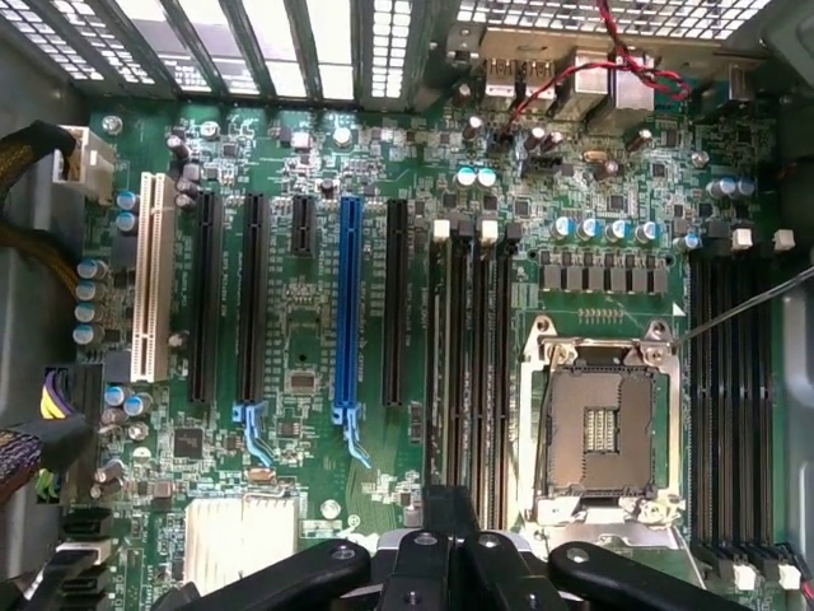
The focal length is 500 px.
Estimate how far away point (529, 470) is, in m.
0.224
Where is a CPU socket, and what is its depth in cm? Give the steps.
Position in the image: (598, 427)
Edges: (595, 509), (602, 337)
Apparent size = √((602 - 595)² + (509 - 337)²) = 172 px
Actual size ≈ 7.8 cm
Distance = focal length × actual size / apparent size = 500 × 7.8 / 172 = 22.7 cm
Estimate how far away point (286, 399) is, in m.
0.219
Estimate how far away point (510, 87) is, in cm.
21.7
